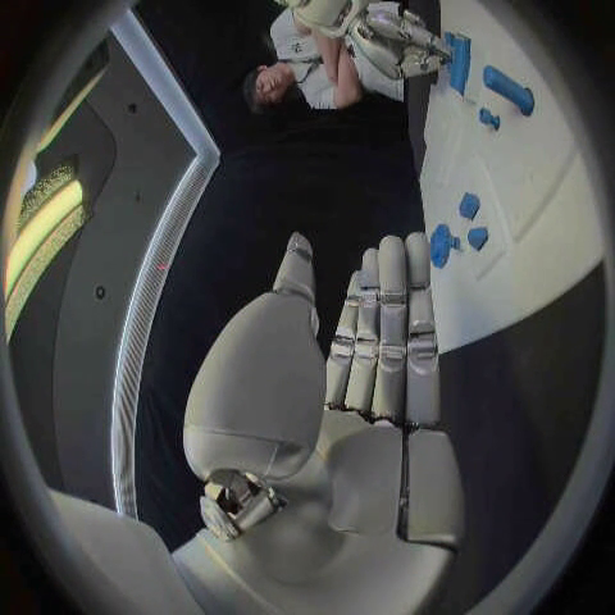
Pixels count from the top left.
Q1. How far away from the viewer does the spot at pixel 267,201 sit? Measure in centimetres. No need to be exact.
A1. 101

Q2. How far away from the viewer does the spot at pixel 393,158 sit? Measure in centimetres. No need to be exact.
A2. 82

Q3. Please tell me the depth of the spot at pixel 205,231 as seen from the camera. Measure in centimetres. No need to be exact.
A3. 115

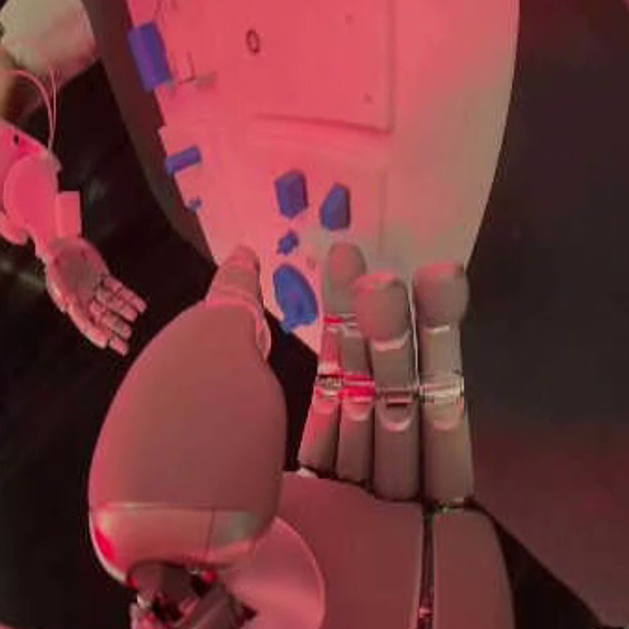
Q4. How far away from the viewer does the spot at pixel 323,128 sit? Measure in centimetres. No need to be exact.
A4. 13

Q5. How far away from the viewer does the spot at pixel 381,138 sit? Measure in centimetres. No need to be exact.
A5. 11

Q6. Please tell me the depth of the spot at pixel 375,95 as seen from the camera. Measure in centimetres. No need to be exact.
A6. 9

